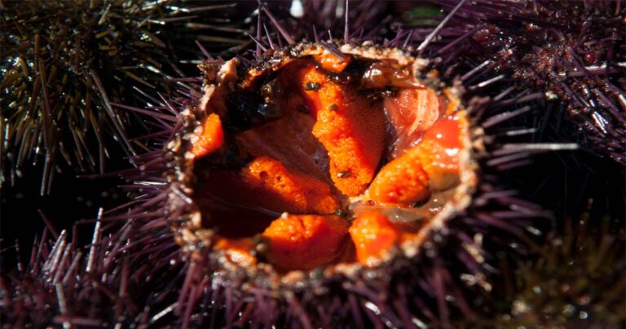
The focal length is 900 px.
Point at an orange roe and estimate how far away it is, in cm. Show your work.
Pixel: (346, 131)
Opposite edges: (311, 67), (367, 184)
Size in the image = sqrt((367 - 311)**2 + (184 - 67)**2) = 130 px
Physical size ~ 2.2 cm
Depth = focal length * physical size / size in the image = 900 * 2.2 / 130 = 15.2 cm
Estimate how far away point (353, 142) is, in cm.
15.2
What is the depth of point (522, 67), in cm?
14.8
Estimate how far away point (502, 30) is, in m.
0.150
